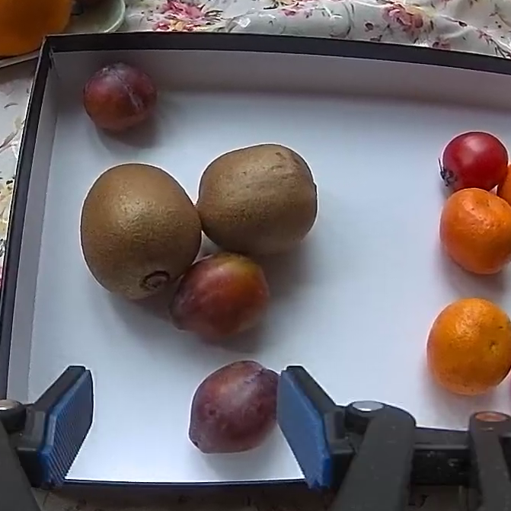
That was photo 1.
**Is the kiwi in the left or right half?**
Left.

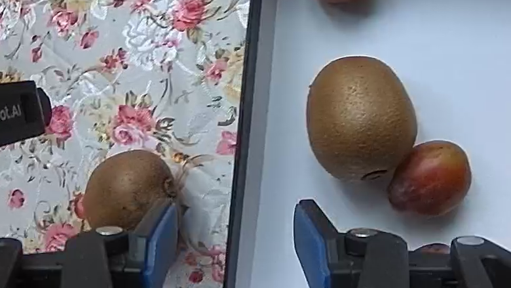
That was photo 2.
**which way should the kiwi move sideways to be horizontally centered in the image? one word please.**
Left.

